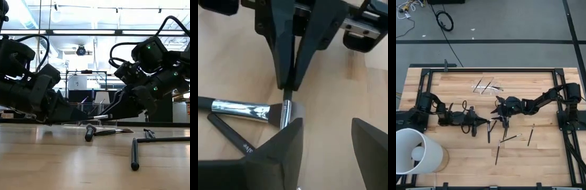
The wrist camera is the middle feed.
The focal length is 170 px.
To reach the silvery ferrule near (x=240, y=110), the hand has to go left.
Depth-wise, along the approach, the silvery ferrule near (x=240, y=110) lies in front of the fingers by 2.7 cm.
